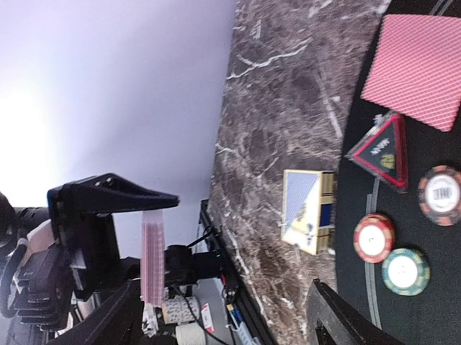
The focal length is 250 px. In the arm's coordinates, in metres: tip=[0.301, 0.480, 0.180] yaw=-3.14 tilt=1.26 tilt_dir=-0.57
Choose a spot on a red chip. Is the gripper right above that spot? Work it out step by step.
Red chip: at (373, 233)
Going straight down, the gripper lands at: (414, 244)
Gap right in the picture ≈ -0.037 m
Gap up in the picture ≈ 0.007 m
Picture right, in the arm's axes = (cos(yaw), sin(yaw)) = (cos(-3.14), sin(-3.14)) = (-1.000, -0.002)
Picture up, in the arm's axes = (-sin(yaw), cos(yaw)) = (0.002, -1.000)
Move = gap right × picture right + gap up × picture up = -0.037 × (-1.000, -0.002) + 0.007 × (0.002, -1.000) = (0.037, -0.007) m
Goal = tip + move = (0.301, 0.480) + (0.037, -0.007) = (0.338, 0.473) m
Distance to move = √(0.037² + (-0.007)²) = 0.038 m
Lined up (within 0.02 m)? 0.038 ≥ 0.02, so no
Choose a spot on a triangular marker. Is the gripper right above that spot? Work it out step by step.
Triangular marker: at (379, 152)
Going straight down, the gripper lands at: (414, 244)
Gap right in the picture ≈ -0.028 m
Gap up in the picture ≈ 0.076 m
Picture right, in the arm's axes = (cos(yaw), sin(yaw)) = (cos(-3.14), sin(-3.14)) = (-1.000, -0.002)
Picture up, in the arm's axes = (-sin(yaw), cos(yaw)) = (0.002, -1.000)
Move = gap right × picture right + gap up × picture up = -0.028 × (-1.000, -0.002) + 0.076 × (0.002, -1.000) = (0.028, -0.076) m
Goal = tip + move = (0.301, 0.480) + (0.028, -0.076) = (0.329, 0.404) m
Distance to move = √(0.028² + (-0.076)²) = 0.081 m
Lined up (within 0.02 m)? 0.081 ≥ 0.02, so no
